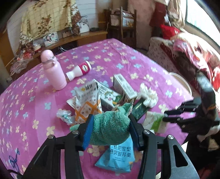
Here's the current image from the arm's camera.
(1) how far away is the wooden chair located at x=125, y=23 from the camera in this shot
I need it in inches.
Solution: approx. 41.6 inches
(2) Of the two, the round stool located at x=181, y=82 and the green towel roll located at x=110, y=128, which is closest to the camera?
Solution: the green towel roll
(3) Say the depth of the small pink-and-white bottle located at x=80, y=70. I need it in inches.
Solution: approx. 12.6 inches
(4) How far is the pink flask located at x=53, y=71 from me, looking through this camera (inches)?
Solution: approx. 9.2 inches
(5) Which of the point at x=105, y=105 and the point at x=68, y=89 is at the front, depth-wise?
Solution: the point at x=105, y=105
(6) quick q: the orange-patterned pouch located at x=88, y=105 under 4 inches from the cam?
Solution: no
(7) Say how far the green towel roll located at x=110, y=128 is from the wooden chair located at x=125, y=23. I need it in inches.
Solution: approx. 63.3 inches
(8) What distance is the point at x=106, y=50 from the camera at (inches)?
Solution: approx. 20.4 inches
